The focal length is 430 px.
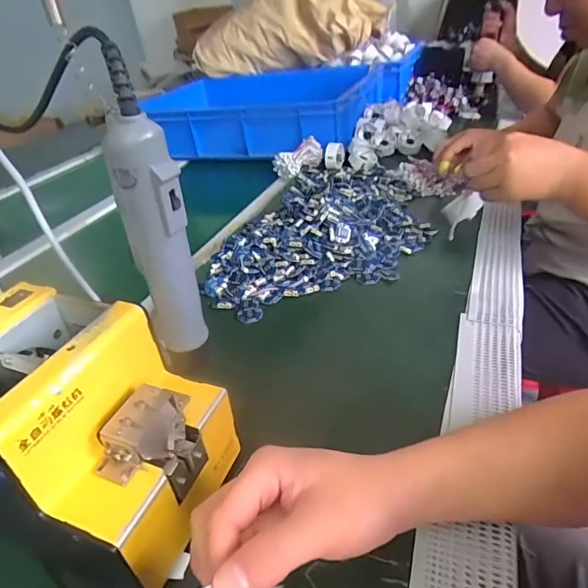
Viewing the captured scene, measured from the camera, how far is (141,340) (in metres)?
0.310

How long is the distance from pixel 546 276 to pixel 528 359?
0.145 m

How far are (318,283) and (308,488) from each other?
0.356 metres

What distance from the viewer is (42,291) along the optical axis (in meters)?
0.338

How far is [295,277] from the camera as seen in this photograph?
575 millimetres

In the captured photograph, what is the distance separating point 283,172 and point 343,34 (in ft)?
1.940

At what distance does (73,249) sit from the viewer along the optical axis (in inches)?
27.60

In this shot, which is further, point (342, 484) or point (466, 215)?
point (466, 215)

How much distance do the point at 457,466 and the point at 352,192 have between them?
1.748ft

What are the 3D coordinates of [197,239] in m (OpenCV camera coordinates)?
(-0.296, -0.168, 1.331)

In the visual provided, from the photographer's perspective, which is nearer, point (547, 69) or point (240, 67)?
point (240, 67)

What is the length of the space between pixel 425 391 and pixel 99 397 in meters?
0.283

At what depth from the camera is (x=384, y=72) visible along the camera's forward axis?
1.228m

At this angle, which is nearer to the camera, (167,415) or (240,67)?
(167,415)

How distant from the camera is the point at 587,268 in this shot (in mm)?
660

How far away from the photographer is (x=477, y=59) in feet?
4.150

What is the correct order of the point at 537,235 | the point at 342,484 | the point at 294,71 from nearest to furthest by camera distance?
the point at 342,484 < the point at 537,235 < the point at 294,71

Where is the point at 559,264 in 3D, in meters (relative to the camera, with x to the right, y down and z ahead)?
(0.428, -0.047, 0.701)

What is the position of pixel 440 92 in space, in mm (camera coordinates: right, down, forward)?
(426, -586, 1263)

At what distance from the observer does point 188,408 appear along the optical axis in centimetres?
31.7

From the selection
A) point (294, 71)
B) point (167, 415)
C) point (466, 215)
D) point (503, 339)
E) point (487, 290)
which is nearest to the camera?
point (167, 415)

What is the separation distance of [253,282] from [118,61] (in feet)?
1.190

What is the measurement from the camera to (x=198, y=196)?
120.5 cm
